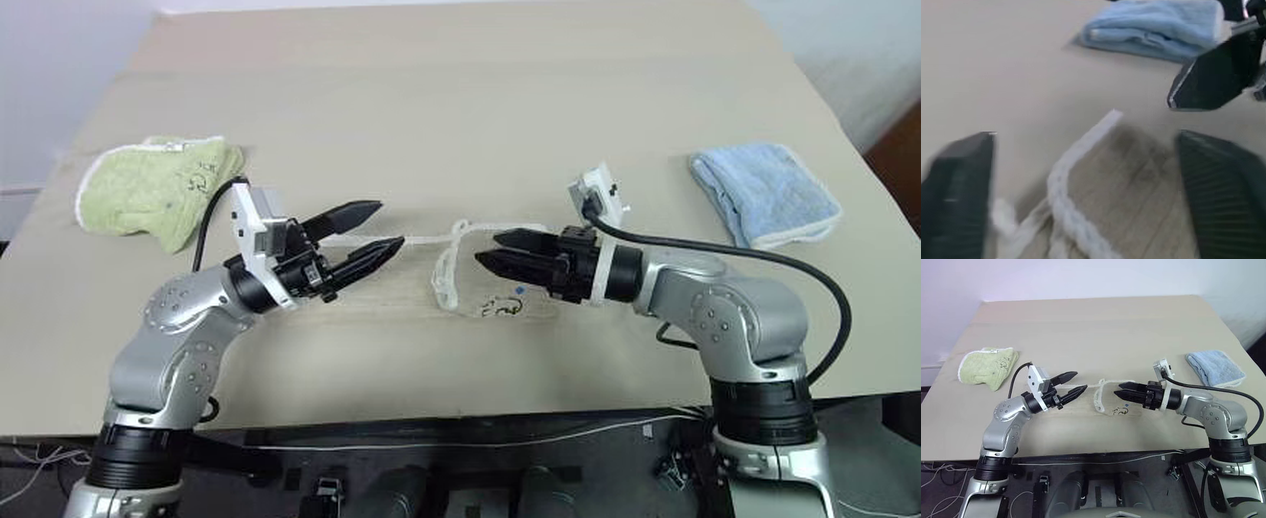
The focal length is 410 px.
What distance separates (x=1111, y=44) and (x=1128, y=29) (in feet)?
0.090

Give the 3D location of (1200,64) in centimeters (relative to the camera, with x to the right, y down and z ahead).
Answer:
(5.3, -3.3, 21.2)

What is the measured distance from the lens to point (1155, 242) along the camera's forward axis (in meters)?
0.210

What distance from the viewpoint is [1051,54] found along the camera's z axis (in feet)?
1.558

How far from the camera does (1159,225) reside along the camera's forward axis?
222mm

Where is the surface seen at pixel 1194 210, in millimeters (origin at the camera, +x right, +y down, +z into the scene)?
(23, 19, 98)

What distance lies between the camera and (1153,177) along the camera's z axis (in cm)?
26.1

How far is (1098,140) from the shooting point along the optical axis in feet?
0.968

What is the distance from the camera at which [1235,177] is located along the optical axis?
0.079 meters

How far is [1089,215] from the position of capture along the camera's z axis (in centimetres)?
22.5

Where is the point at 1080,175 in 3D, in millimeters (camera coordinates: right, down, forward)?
(-8, 28, 258)

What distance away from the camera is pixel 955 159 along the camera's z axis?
0.081 m

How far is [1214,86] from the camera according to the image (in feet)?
0.699

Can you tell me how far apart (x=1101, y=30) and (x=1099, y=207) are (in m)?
0.307
